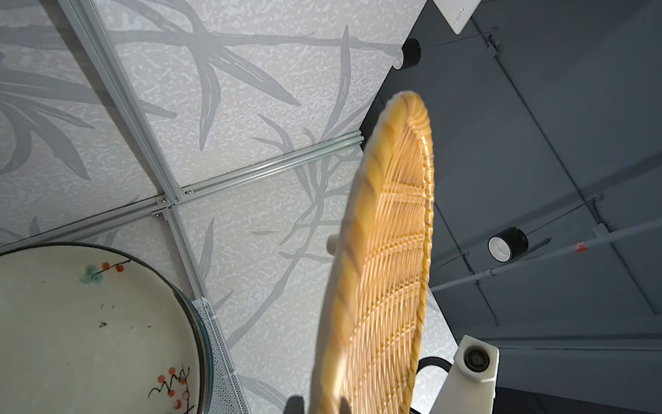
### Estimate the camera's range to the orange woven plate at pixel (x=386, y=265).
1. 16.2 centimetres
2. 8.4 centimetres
1

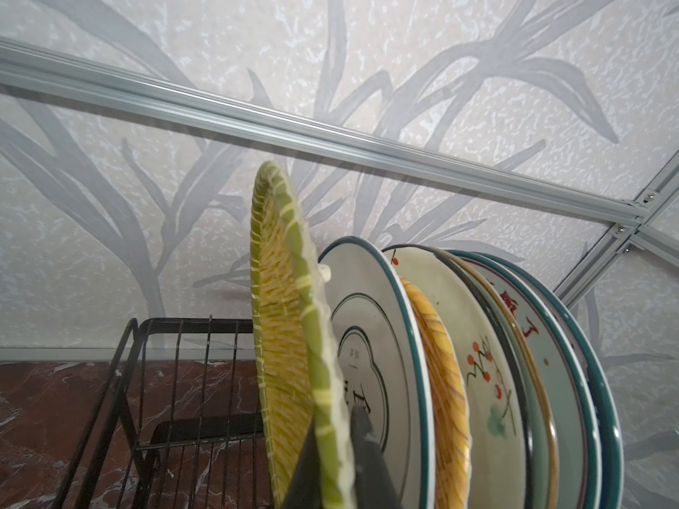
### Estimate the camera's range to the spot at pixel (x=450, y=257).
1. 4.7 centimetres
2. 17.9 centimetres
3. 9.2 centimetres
2

